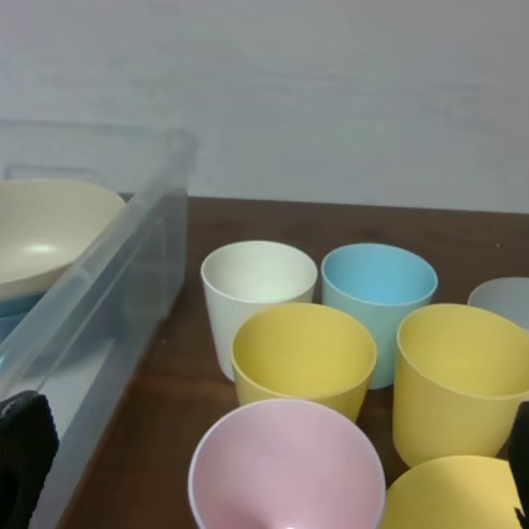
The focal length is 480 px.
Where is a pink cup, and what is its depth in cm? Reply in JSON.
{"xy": [287, 470], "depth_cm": 23.0}
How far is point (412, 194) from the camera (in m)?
0.599
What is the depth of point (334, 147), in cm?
57.4
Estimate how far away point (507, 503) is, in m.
0.232
